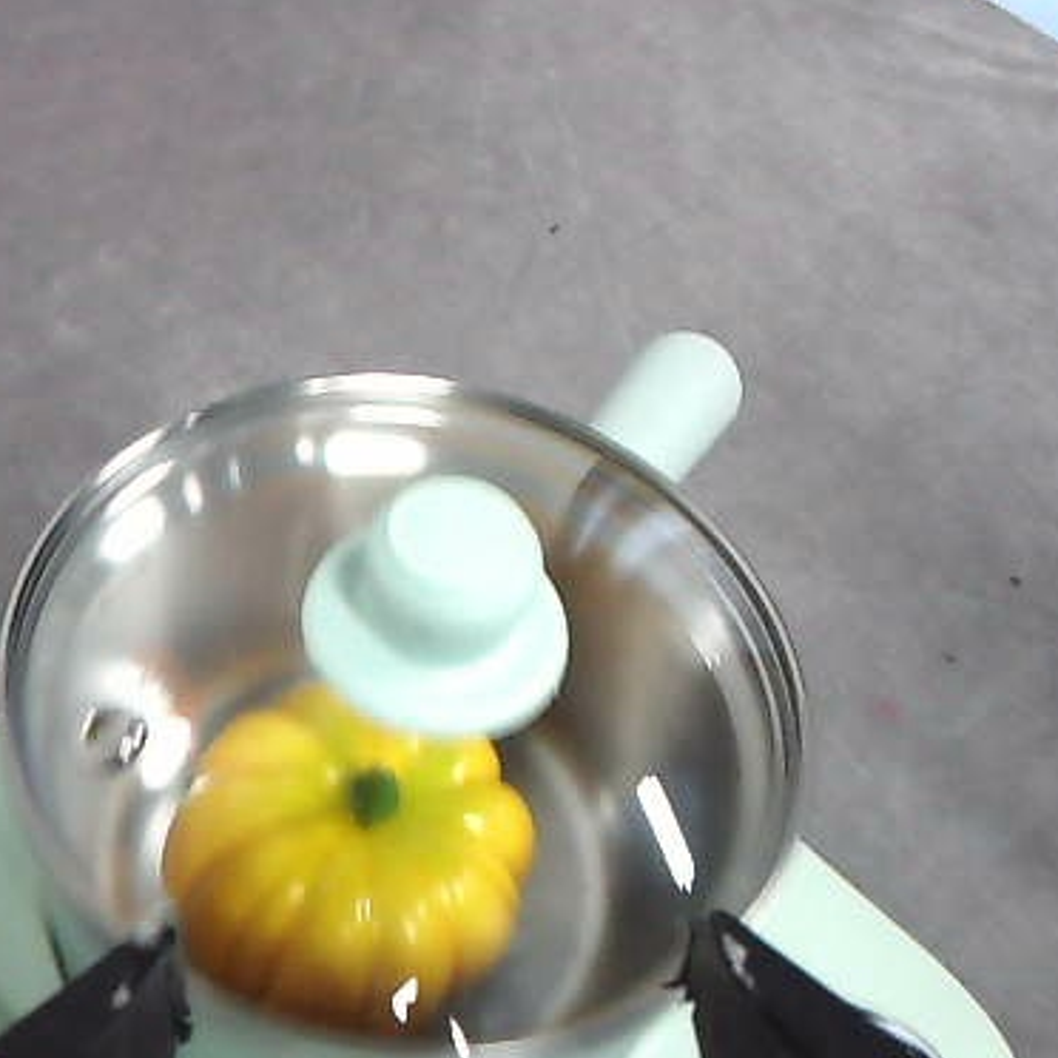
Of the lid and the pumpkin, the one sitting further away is the pumpkin.
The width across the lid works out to 44 mm.
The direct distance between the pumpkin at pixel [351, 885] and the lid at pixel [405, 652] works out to 62 mm.
